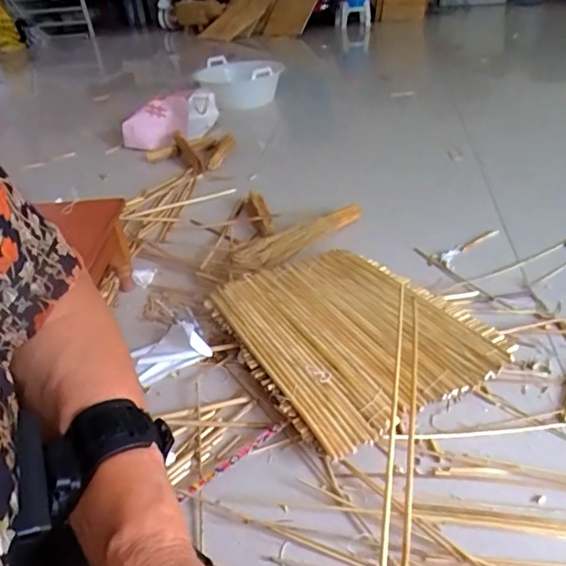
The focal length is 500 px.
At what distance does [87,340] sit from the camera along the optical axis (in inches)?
12.34

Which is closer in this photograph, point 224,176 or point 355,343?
point 355,343

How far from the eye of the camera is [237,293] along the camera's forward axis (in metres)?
1.065

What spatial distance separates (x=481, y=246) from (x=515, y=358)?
0.428 metres

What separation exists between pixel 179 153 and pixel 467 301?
1147mm

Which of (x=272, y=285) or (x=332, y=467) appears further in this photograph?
(x=272, y=285)

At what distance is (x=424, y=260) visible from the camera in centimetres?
115.9

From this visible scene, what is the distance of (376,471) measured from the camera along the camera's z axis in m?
0.757

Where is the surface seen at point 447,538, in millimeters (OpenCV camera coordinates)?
(221, 344, 674)

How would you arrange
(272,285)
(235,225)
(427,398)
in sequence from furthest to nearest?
(235,225) > (272,285) > (427,398)

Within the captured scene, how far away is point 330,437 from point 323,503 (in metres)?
0.095

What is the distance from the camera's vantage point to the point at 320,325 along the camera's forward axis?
0.983 metres

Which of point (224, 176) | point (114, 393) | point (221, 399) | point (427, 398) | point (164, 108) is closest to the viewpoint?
point (114, 393)

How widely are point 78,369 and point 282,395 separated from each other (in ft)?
1.881

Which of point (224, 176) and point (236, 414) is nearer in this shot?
point (236, 414)

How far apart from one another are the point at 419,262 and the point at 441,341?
0.296 meters

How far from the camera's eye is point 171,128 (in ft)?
5.883

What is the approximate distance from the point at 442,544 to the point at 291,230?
2.346 ft

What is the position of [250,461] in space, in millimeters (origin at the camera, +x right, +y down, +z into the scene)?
(-51, 283, 796)

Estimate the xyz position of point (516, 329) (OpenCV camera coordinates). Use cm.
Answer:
(45.2, 9.0, 96.7)

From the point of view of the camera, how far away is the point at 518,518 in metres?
0.690

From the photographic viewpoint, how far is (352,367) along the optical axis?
88.2 cm

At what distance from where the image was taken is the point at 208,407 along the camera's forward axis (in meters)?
0.887
